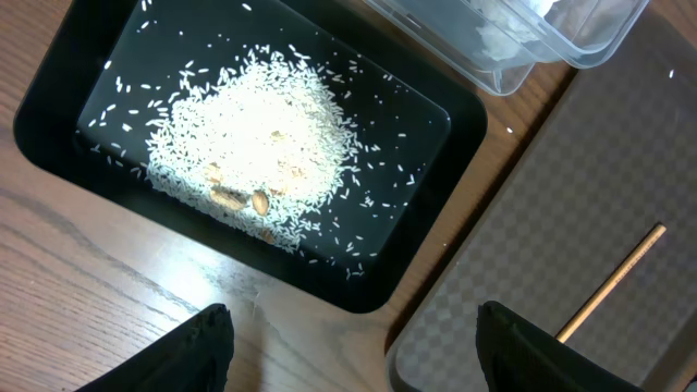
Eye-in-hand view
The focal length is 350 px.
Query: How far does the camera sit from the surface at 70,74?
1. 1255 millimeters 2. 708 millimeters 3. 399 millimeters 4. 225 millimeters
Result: 4. 225 millimeters
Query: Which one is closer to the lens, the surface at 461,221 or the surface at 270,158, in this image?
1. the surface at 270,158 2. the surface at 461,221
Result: 1. the surface at 270,158
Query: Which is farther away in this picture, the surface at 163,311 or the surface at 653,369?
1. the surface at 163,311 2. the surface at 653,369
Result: 2. the surface at 653,369
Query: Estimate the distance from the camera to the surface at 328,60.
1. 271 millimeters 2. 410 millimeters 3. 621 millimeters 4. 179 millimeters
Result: 1. 271 millimeters
